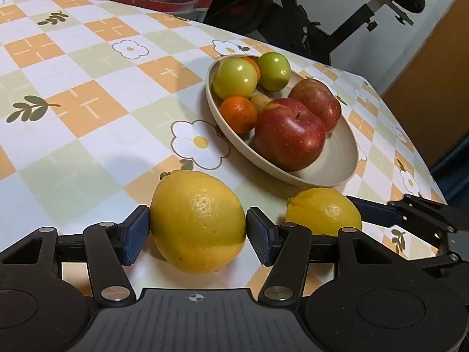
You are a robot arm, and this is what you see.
<question>Would a stick that only spans the distance from the camera to the red apple seen at (289, 137) be long enough to touch the exercise bike seen at (244, 5) from the camera?</question>
<answer>No</answer>
<question>A laser rangefinder at the camera fires one pulse that strikes both the exercise bike seen at (244, 5) and the yellow lemon seen at (197, 217). Does the reflection off the exercise bike seen at (244, 5) come back earlier?</question>
<answer>No</answer>
<question>For a vector drawn from the yellow lemon seen at (197, 217) to the red apple seen at (289, 137) in image coordinates, does its horizontal component point right or left?</question>
<answer>Right</answer>
